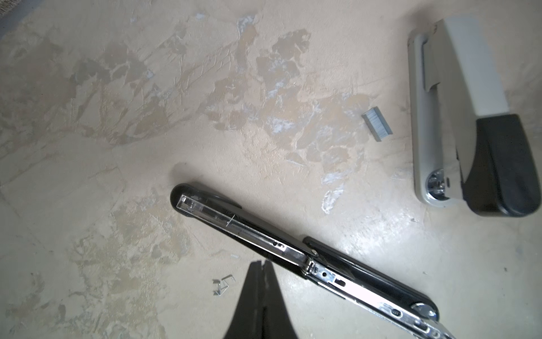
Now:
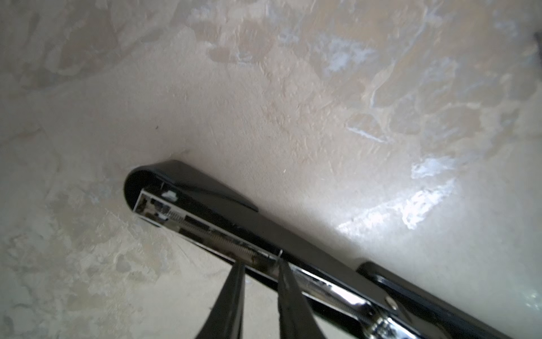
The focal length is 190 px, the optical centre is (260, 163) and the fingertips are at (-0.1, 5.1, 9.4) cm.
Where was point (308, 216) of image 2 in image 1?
[270, 210]
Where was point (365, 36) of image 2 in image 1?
[288, 117]
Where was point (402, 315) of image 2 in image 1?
[319, 256]
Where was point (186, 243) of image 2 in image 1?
[199, 232]
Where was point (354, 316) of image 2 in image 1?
[297, 263]
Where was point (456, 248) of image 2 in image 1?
[353, 223]
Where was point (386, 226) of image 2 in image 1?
[313, 213]
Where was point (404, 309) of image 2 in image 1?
[322, 257]
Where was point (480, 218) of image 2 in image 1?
[361, 204]
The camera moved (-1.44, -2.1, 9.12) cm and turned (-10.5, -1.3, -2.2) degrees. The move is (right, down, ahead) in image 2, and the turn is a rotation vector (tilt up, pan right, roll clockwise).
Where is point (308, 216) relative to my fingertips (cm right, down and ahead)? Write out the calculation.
Same point in image 1: (270, 210)
Lens distortion: small, but non-square pixels can throw off triangulation
Depth by eye ≈ 11.4 cm
Right of the camera ≈ 2.9 cm
Down from the camera ≈ 3.0 cm
Offset = (right, down, depth) - fingertips = (2.9, 3.0, 11.4) - (-0.1, 5.1, 9.4) = (3.0, -2.1, 2.0) cm
Between the fingers? no
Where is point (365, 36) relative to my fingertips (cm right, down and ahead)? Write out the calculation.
Same point in image 1: (288, 117)
Lens distortion: small
Without the rotation = (288, 117) rotated by (10.5, 1.3, 2.2) degrees = (297, 79)
Shift in x = 297 - 365 = -68 px
Pixels from centre = 297 - 260 = 37 px
Depth = (focal length × move right - pixels from centre × move ahead) / shift = (190 × (-1.44) - 37 × 9.12) / (-68) = (-273.6 - 337.44) / (-68) = -611.04 / (-68) = 9.0 cm
Right of the camera ≈ 5.0 cm
Down from the camera ≈ -5.7 cm
Offset = (right, down, depth) - fingertips = (5.0, -5.7, 9.0) - (-0.1, 5.1, 9.4) = (5.1, -10.8, -0.4) cm
Between the fingers? no
